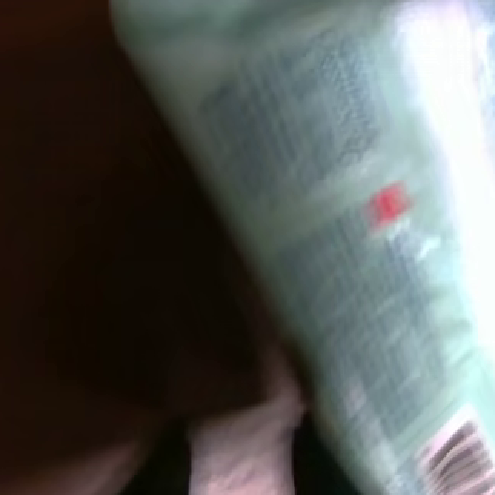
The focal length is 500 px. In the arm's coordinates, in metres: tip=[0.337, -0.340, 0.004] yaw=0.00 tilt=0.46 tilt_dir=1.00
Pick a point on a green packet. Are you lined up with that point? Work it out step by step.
Green packet: pixel (346, 96)
Going straight down, the gripper lands at: (220, 420)
Offset right in the image ≈ 0.012 m
Offset up in the image ≈ 0.060 m
Image right, in the arm's axes = (cos(yaw), sin(yaw)) = (cos(0.00), sin(0.00)) = (1.000, 0.000)
Image up, in the arm's axes = (-sin(yaw), cos(yaw)) = (0.000, 1.000)
Move = offset right · image right + offset up · image up = 0.012 · (1.000, 0.000) + 0.060 · (0.000, 1.000) = (0.012, 0.060) m
Target = tip + move = (0.337, -0.340) + (0.012, 0.060) = (0.349, -0.280) m
Distance to move = √(0.012² + 0.060²) = 0.061 m
Lined up (within 0.02 m)? 0.061 ≥ 0.02, so no
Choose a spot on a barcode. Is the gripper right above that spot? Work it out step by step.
Barcode: pixel (458, 466)
Going straight down, the gripper lands at: (220, 420)
Offset right in the image ≈ 0.039 m
Offset up in the image ≈ -0.003 m
Image right, in the arm's axes = (cos(yaw), sin(yaw)) = (cos(0.00), sin(0.00)) = (1.000, 0.000)
Image up, in the arm's axes = (-sin(yaw), cos(yaw)) = (0.000, 1.000)
Move = offset right · image right + offset up · image up = 0.039 · (1.000, 0.000) + (-0.003) · (0.000, 1.000) = (0.039, -0.003) m
Target = tip + move = (0.337, -0.340) + (0.039, -0.003) = (0.376, -0.343) m
Distance to move = √(0.039² + (-0.003)²) = 0.039 m
Lined up (within 0.02 m)? 0.039 ≥ 0.02, so no
